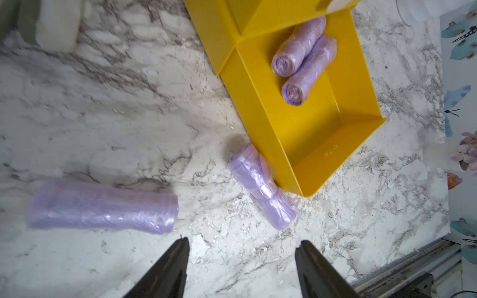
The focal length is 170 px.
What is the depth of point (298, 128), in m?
0.25
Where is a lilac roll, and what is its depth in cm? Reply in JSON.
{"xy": [295, 49], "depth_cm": 20.2}
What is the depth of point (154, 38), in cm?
18.1
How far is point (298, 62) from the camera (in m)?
0.21
